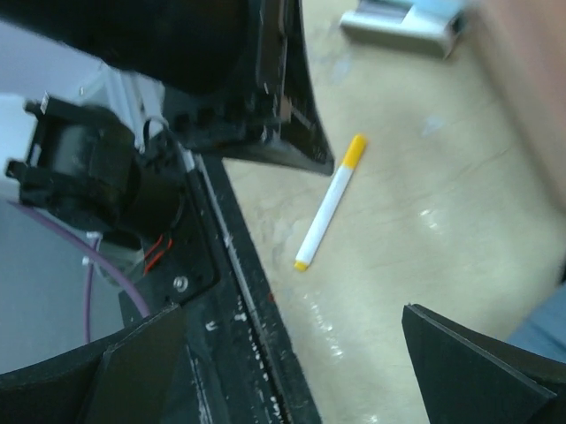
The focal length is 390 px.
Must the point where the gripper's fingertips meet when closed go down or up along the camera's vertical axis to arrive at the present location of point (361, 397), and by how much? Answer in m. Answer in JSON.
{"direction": "down", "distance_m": 0.093}

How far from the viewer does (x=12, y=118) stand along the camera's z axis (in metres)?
0.27

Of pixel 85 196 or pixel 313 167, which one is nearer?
pixel 313 167

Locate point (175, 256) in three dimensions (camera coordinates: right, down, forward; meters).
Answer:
(-0.103, 0.043, 0.374)

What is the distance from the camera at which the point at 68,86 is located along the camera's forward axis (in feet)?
1.86

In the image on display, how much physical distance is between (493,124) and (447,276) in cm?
11.9

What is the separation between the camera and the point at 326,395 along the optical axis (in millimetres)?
276

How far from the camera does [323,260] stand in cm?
31.1

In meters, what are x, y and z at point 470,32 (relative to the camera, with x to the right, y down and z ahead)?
(0.152, -0.147, 0.305)

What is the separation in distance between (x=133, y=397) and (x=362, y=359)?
8.08 inches

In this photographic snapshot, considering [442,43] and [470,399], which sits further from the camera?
[442,43]

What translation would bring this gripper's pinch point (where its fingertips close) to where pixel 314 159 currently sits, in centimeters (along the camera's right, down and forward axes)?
(1.5, -6.9, 8.1)

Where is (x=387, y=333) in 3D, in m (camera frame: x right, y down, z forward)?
(0.075, 0.087, 0.269)

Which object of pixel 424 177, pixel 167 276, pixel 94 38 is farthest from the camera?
pixel 167 276

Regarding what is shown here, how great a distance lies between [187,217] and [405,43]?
0.839 feet

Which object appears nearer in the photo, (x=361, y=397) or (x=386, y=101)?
(x=361, y=397)

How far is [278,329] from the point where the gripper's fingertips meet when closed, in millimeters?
177

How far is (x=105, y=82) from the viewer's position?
1.775 ft

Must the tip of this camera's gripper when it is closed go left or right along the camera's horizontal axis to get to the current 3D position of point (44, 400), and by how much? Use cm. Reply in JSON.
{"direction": "left", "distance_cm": 4.4}

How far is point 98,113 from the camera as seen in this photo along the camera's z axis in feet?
0.98

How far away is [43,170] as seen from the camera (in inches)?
10.50

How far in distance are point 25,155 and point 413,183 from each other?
0.28m

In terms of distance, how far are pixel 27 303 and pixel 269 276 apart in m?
0.32

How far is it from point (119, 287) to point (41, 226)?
0.597 ft

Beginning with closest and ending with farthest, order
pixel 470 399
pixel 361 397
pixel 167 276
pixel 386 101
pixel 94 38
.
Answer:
pixel 470 399 → pixel 94 38 → pixel 361 397 → pixel 386 101 → pixel 167 276

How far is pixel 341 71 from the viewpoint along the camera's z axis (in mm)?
361

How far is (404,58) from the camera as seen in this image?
33.3 centimetres
